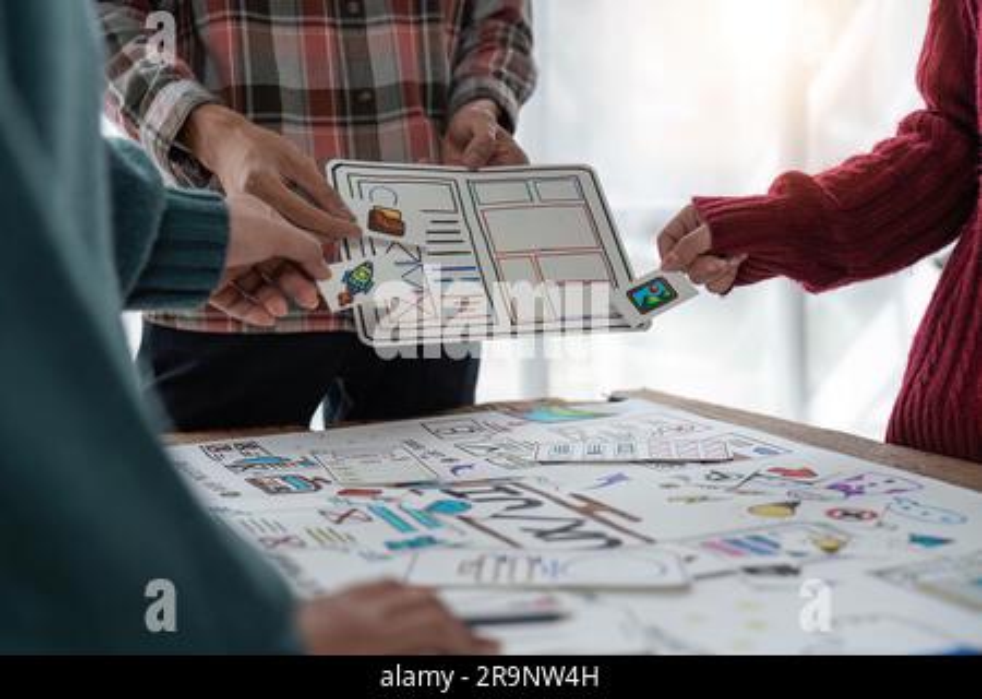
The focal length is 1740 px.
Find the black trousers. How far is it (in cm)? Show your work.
Position in the image: (291, 381)
Opposite edges: (142, 372), (474, 385)
Span in the image = √((474 − 142)² + (385 − 372)²) = 332 px
Physical span ≈ 35.0 cm
Distance = focal length × physical span ÷ span in the image = 1740 × 35.0 ÷ 332 = 183.4 cm
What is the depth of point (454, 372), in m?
1.913
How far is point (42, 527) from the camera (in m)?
0.974
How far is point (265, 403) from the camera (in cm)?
182.9
